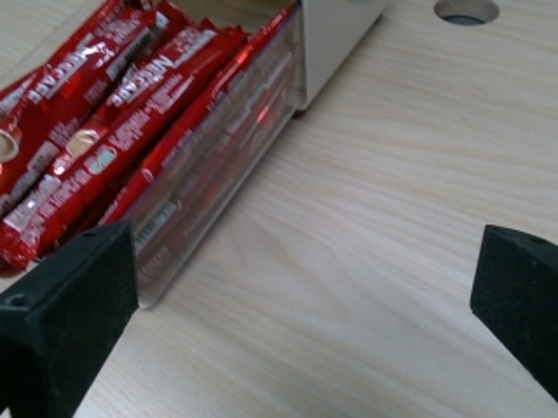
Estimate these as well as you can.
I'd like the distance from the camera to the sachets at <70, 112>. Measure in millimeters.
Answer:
Around 169 millimetres
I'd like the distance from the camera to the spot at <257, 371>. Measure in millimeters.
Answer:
Around 163 millimetres
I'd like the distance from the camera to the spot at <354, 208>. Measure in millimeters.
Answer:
Around 207 millimetres
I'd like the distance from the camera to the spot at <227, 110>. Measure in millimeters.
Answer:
Around 168 millimetres
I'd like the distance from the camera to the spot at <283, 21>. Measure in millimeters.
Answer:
Around 176 millimetres
